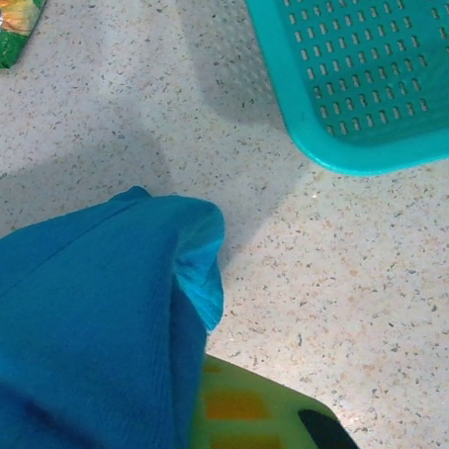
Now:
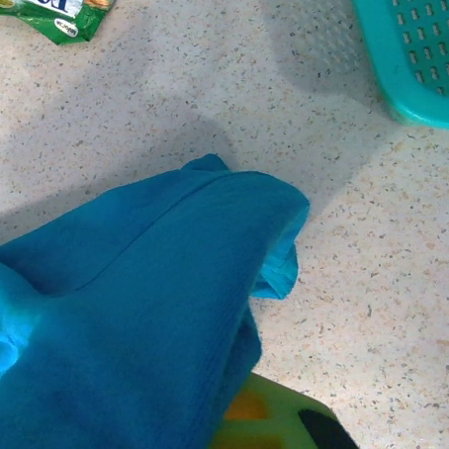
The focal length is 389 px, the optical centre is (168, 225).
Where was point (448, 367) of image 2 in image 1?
[374, 391]
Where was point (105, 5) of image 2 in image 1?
[25, 30]
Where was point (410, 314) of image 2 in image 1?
[338, 341]
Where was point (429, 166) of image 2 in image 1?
[349, 195]
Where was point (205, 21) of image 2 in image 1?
[129, 48]
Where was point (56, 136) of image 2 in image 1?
out of view
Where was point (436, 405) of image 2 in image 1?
[365, 430]
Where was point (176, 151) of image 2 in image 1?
[104, 184]
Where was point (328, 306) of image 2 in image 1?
[261, 337]
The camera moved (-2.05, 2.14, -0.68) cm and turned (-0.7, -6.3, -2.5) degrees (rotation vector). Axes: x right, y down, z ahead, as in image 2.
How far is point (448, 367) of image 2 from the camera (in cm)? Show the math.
Same point in image 1: (374, 391)
Lens distortion: small
Corrected for the turn = (374, 391) rotated by (0.7, 6.3, 2.5) degrees = (423, 407)
Disparity in y = 407 - 367 = 40 px
Pixels from centre = 407 - 225 = 182 px
Depth = (focal length × move down - pixels from centre × move ahead) / disparity = (389 × 2.14 - 182 × (-0.68)) / 40 = (832.46 - (-123.76)) / 40 = 956.22 / 40 = 23.9 cm
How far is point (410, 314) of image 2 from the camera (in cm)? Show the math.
Same point in image 1: (338, 341)
Lens distortion: small
Corrected for the turn = (338, 341) rotated by (0.7, 6.3, 2.5) degrees = (385, 351)
Disparity in y = 351 - 314 = 37 px
Pixels from centre = 351 - 225 = 126 px
Depth = (focal length × move down - pixels from centre × move ahead) / disparity = (389 × 2.14 - 126 × (-0.68)) / 37 = (832.46 - (-85.68)) / 37 = 918.14 / 37 = 24.8 cm
